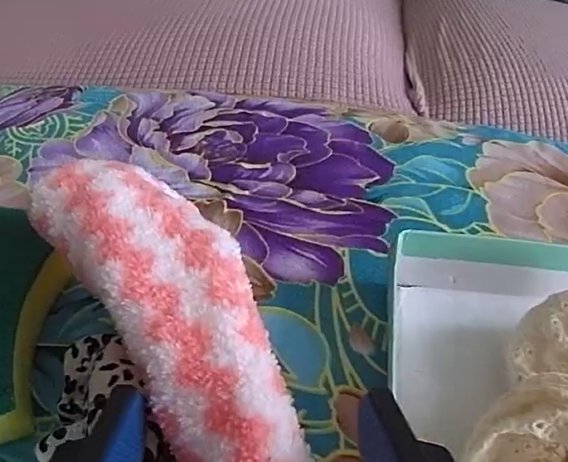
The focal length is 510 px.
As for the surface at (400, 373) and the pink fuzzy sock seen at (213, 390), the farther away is the surface at (400, 373).
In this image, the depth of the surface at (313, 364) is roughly 18.4 centimetres.
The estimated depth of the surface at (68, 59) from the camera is 39.9 centimetres.
